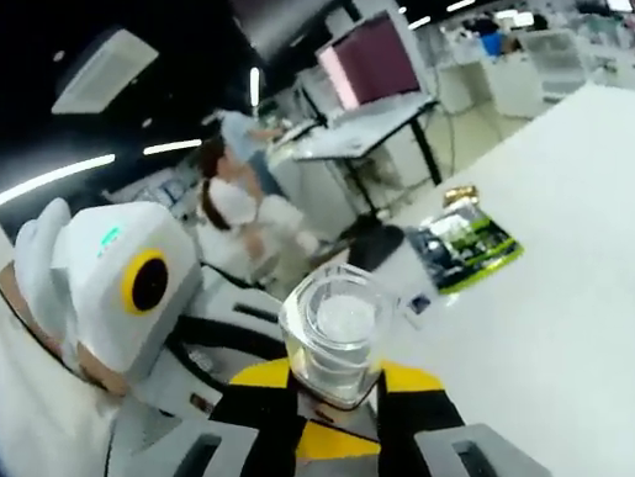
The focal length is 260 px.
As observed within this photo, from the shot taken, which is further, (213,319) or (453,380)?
(453,380)

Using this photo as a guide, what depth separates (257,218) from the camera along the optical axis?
140.4cm

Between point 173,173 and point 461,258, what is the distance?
15.360 feet

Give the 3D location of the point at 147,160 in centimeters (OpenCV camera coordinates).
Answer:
(-297.2, -134.2, 369.2)

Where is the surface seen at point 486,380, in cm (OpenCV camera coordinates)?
(14.2, 12.2, 16.4)

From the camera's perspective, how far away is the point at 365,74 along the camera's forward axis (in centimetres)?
58.1

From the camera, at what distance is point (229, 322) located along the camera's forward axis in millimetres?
128

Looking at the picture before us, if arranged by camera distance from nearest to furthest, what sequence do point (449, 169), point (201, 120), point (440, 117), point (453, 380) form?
point (453, 380)
point (449, 169)
point (440, 117)
point (201, 120)

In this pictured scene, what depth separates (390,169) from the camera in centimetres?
190.4

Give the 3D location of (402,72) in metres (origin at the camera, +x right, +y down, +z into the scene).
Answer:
(0.184, -0.379, 0.481)

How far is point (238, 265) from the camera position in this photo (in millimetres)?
1364

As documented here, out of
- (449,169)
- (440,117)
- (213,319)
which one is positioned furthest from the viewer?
(440,117)

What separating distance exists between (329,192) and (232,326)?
1672mm

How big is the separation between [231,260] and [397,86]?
1143 millimetres

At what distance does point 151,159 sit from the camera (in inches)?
144.76

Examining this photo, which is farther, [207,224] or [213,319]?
[207,224]

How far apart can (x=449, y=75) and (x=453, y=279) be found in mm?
3428

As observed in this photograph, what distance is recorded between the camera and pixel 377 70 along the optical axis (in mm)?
538

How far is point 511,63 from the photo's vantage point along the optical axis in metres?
1.492

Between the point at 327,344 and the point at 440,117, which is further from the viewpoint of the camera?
the point at 440,117

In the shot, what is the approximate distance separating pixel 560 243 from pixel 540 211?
2.79 inches

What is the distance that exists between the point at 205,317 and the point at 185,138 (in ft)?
15.192

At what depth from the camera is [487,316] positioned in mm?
211
